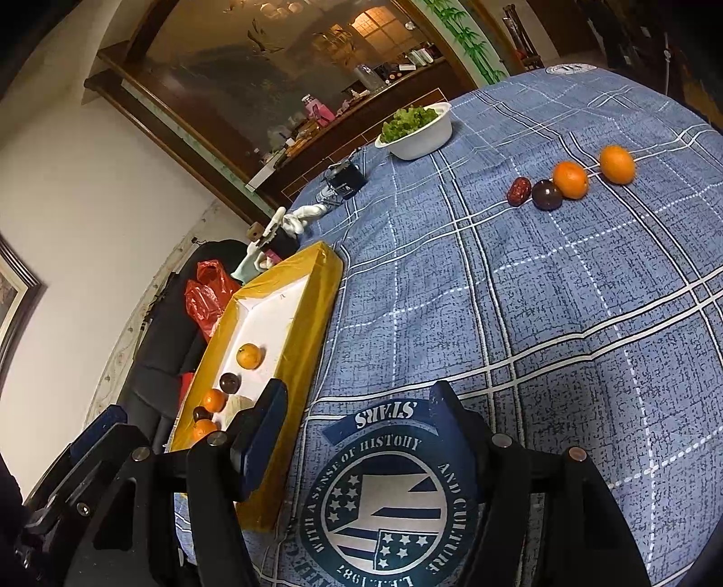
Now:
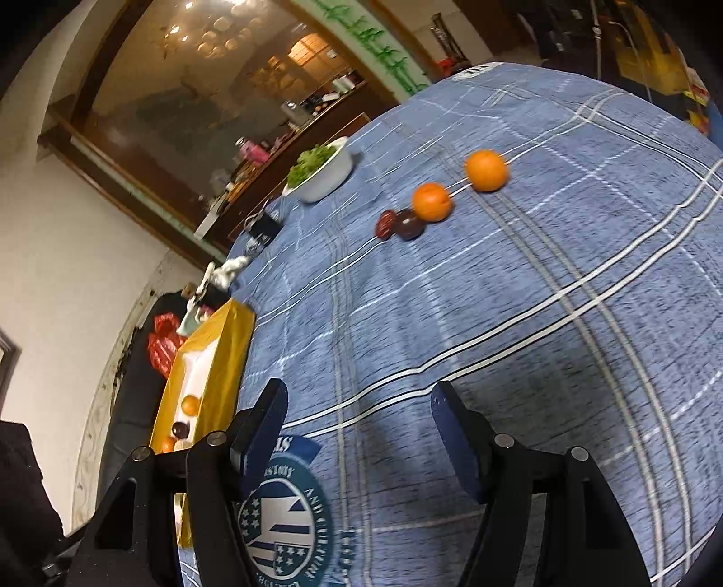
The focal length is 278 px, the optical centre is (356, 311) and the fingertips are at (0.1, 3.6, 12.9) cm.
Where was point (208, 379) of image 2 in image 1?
[292, 327]
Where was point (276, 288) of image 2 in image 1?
[376, 237]
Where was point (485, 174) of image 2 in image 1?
[618, 167]
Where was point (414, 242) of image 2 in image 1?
[552, 214]
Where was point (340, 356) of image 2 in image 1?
[482, 314]
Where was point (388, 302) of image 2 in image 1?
[538, 265]
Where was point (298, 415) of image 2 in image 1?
[426, 376]
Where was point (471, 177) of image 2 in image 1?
[603, 166]
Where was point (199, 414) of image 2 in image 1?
[276, 365]
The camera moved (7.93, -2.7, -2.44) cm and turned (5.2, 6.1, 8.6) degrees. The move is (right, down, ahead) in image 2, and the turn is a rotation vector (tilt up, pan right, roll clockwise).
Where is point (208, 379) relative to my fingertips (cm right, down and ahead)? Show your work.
In image 1: (292, 327)
Lens distortion: too large to triangulate
Depth ~ 26.1 cm
Right of the camera ~ -15.9 cm
Down from the camera ~ 7.3 cm
Offset = (right, down, depth) - fingertips = (-15.9, 7.3, 26.1) - (0.1, 3.6, 12.9) = (-16.0, 3.7, 13.2) cm
Would closing now pinch that exact spot? no
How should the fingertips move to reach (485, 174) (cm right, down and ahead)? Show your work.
In image 1: (618, 167)
Lens distortion: too large to triangulate
Depth ~ 17.6 cm
Right of the camera ~ 9.8 cm
Down from the camera ~ -10.4 cm
Offset = (right, down, depth) - fingertips = (9.8, -10.4, 17.6) - (0.1, 3.6, 12.9) = (9.7, -14.0, 4.7) cm
Would closing now pinch that exact spot? no
